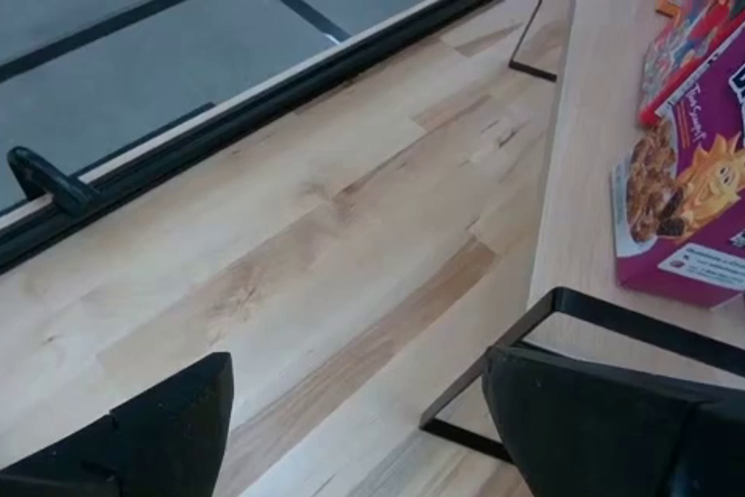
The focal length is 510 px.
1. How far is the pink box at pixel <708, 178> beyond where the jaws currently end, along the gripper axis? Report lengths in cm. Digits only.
9.1
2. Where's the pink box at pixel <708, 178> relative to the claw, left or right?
right
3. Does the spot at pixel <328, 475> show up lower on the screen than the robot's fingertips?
yes
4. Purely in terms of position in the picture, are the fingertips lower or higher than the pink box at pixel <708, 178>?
lower
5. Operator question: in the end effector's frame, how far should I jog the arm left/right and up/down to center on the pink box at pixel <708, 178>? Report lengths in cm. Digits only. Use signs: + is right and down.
13.7, -2.9
